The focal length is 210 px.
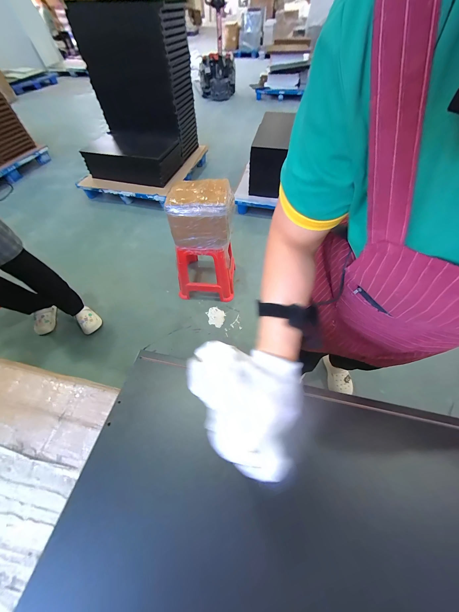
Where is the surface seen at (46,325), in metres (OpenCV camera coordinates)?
(-1.188, 0.126, 1.366)

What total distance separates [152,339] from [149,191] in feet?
5.631

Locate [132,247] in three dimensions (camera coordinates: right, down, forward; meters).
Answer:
(-0.869, -0.524, 1.883)

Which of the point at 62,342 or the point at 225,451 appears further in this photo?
the point at 62,342

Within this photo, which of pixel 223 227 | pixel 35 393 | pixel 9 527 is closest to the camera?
pixel 9 527

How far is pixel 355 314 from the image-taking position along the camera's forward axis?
47.0cm

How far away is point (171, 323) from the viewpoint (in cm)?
133.1

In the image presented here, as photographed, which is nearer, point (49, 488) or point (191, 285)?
point (49, 488)

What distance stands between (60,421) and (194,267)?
4.622 ft

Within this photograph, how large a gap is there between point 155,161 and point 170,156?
17.8 cm

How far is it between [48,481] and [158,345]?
0.964m

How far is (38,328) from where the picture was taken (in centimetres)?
134.8

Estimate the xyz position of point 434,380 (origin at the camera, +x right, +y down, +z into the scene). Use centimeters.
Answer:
(113.3, 41.1, 116.1)

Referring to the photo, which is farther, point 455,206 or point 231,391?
point 231,391

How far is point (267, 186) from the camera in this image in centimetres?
191.1

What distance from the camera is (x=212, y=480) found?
0.629 metres

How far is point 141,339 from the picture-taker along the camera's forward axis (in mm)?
1227

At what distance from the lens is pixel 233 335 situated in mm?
1290

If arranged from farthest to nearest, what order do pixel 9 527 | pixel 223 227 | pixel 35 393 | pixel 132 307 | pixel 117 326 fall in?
pixel 132 307, pixel 117 326, pixel 223 227, pixel 35 393, pixel 9 527

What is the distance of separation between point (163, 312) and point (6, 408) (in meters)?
1.050

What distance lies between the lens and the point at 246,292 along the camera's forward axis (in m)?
1.514

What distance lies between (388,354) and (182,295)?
1230 mm

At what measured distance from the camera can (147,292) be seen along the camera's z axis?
152.7 cm
